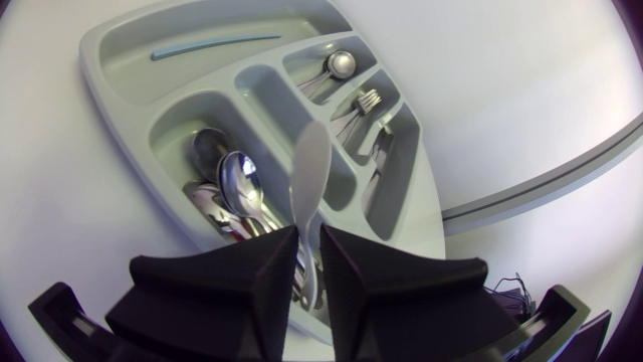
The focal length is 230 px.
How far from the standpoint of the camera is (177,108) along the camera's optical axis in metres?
0.111

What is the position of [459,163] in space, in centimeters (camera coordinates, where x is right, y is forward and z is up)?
(47.3, 62.5, 1.9)

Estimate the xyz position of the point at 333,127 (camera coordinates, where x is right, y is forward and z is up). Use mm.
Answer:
(23, 255, 48)

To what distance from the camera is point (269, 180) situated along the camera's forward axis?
150mm

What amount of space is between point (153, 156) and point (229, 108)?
5.7cm

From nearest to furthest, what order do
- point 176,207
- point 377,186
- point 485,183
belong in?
1. point 176,207
2. point 377,186
3. point 485,183

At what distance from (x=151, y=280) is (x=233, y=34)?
243 mm

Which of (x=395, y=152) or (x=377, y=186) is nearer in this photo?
(x=377, y=186)

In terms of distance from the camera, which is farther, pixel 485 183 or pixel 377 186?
pixel 485 183

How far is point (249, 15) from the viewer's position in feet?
0.688

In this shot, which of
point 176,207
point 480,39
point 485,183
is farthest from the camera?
point 485,183

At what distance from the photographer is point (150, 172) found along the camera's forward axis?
3.62 inches

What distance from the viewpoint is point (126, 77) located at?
115 mm

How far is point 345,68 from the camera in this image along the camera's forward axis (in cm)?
31.4

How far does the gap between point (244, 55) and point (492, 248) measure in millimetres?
1036

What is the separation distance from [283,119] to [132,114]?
0.381ft

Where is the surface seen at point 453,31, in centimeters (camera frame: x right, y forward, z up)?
(37.0, 43.3, 36.1)

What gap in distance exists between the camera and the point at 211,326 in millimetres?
34

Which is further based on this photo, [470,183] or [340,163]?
[470,183]

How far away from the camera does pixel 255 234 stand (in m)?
0.140

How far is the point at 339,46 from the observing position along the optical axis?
0.308 metres

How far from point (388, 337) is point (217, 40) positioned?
240 millimetres

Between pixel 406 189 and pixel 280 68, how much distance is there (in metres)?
0.183
